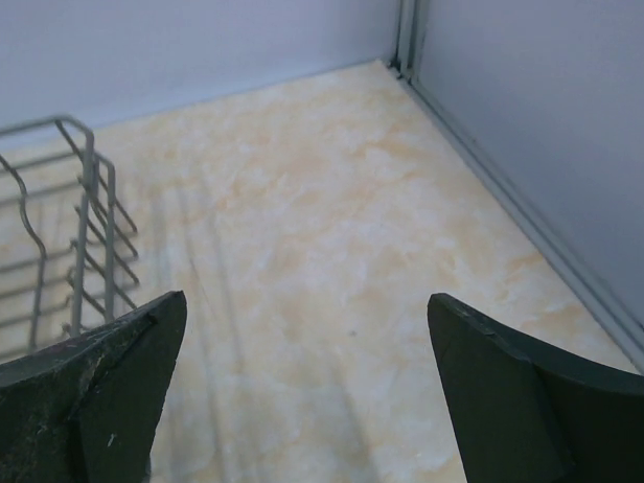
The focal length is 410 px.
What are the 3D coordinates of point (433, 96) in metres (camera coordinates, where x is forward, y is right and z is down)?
(0.520, 0.140, -0.183)

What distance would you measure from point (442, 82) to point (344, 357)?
36.8 cm

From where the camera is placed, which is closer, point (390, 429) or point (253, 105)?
point (390, 429)

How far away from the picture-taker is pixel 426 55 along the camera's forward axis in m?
0.513

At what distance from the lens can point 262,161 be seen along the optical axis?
1.381ft

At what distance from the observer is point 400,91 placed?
0.485m

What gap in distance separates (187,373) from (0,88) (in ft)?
1.307

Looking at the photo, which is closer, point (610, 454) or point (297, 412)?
point (610, 454)

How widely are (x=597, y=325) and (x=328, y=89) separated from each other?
0.371 m

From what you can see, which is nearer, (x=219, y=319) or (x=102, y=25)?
(x=219, y=319)

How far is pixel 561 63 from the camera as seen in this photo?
1.071 ft

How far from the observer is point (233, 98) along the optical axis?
0.497 metres

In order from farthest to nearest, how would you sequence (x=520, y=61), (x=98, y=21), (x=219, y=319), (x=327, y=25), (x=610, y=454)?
(x=327, y=25), (x=98, y=21), (x=520, y=61), (x=219, y=319), (x=610, y=454)

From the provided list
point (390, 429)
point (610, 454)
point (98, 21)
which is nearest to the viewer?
point (610, 454)

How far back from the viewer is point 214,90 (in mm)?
516

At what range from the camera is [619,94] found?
0.289 meters

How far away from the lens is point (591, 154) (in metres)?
0.325

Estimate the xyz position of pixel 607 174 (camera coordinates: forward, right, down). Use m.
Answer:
(0.315, 0.220, -0.052)

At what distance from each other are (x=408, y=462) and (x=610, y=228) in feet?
0.797

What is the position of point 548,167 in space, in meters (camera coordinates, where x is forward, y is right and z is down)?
(0.372, 0.205, -0.067)

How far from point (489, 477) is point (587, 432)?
0.148 feet

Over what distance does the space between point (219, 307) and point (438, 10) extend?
15.92 inches

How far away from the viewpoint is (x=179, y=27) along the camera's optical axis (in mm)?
454
